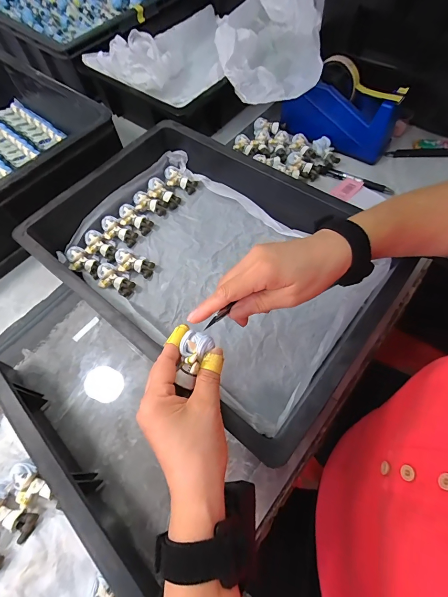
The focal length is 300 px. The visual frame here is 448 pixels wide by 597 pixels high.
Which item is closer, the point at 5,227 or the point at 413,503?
the point at 413,503

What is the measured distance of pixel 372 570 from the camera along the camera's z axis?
24.2 cm

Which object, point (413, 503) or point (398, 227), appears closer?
point (413, 503)

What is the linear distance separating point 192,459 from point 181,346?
0.300 ft

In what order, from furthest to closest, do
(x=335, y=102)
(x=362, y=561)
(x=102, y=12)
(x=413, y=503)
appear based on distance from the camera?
(x=102, y=12) > (x=335, y=102) > (x=362, y=561) > (x=413, y=503)

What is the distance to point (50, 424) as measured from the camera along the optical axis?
38.5 centimetres

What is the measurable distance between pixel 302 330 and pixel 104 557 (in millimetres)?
312

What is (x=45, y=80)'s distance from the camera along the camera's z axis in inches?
21.89

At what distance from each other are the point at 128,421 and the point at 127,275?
0.706 ft

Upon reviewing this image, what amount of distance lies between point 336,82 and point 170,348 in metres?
0.523

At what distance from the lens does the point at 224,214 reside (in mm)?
528

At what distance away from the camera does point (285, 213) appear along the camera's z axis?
0.474 meters

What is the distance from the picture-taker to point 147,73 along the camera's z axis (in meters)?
0.625

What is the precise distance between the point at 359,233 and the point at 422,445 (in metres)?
0.186

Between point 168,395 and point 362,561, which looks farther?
point 362,561

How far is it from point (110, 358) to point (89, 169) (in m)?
0.325

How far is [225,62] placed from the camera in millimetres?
547

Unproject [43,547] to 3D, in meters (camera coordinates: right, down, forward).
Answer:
(-0.177, 0.243, 0.296)

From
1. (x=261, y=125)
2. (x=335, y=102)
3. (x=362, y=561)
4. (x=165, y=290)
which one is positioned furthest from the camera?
(x=261, y=125)

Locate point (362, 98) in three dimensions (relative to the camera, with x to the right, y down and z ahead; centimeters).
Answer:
(22.3, -32.1, 48.7)

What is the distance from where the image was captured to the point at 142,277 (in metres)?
0.476

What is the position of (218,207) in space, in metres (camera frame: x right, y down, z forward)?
(-0.009, -0.161, 0.538)

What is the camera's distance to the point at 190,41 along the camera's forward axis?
28.81 inches
